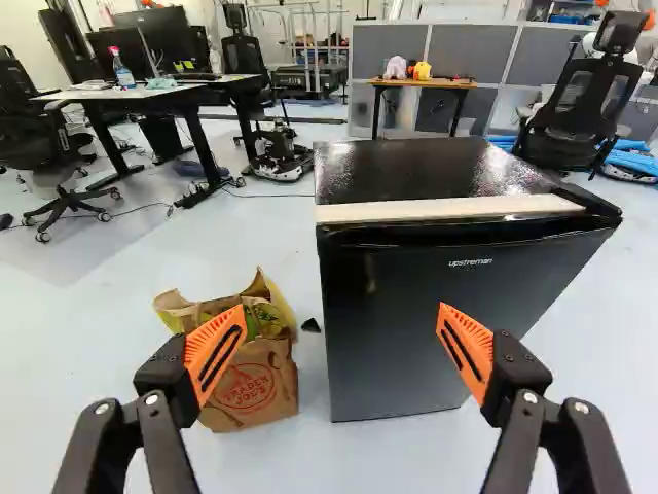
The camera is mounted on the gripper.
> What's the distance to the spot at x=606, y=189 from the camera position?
about 209.6 cm
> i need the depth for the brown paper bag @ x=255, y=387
about 73.8 cm
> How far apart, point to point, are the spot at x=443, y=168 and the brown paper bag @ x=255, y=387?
about 77.4 cm
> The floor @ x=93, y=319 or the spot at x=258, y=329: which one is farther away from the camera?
the floor @ x=93, y=319
